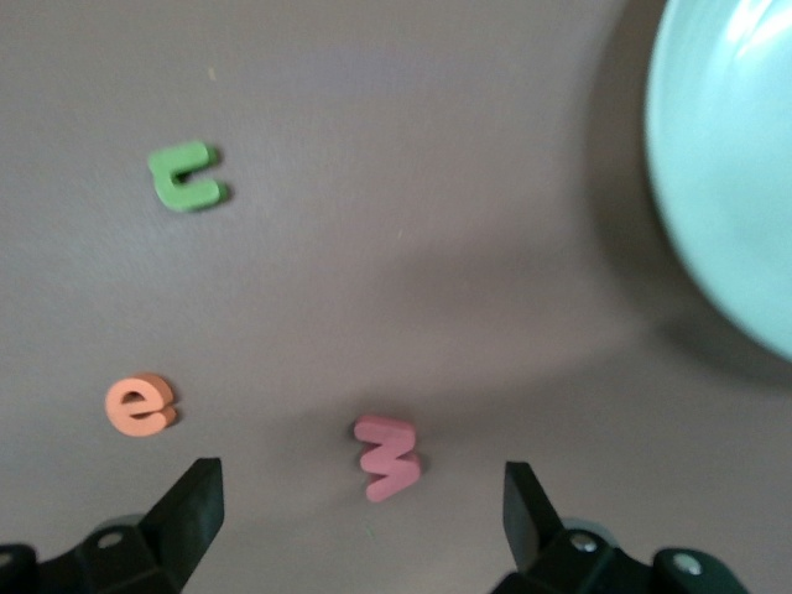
> Lining up with the blue plate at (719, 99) — what's the left/right and up/down move for the gripper? Measure in cm. No need to be exact.
13 to the right, 13 up
> Would moving the gripper 5 centimetres in its pointing direction leave it still before the blue plate? (yes/no)
No.
